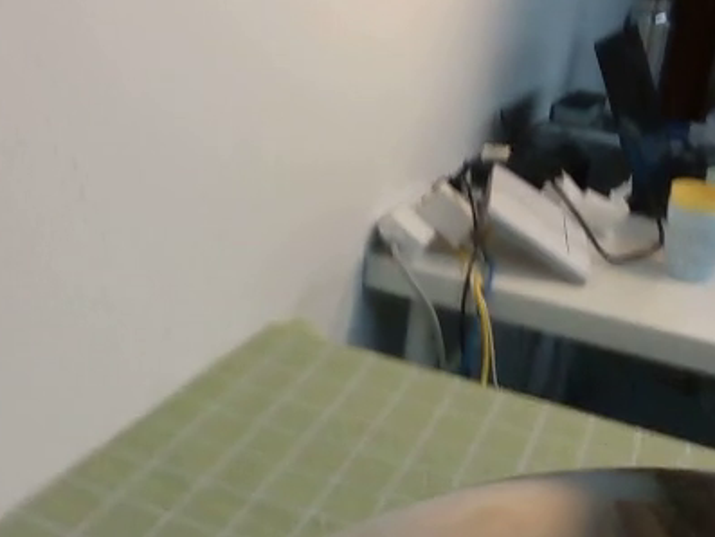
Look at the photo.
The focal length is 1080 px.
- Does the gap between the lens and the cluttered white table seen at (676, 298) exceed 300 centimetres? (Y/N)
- N.
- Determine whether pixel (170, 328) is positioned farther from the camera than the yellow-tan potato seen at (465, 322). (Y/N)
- I can't find the yellow-tan potato in this picture.
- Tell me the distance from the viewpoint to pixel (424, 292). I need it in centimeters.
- 124.1 centimetres.
